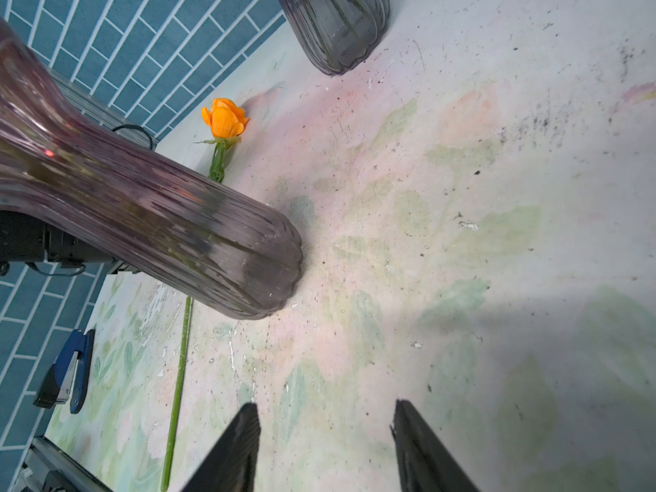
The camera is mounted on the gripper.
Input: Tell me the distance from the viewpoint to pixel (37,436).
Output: around 54.7 cm
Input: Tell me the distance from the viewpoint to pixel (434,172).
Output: around 21.3 cm
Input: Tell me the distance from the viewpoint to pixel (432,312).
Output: around 17.5 cm
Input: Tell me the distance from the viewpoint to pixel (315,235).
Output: around 26.4 cm
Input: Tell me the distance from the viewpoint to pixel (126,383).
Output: around 38.7 cm
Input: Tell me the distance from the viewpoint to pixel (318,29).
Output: around 30.1 cm
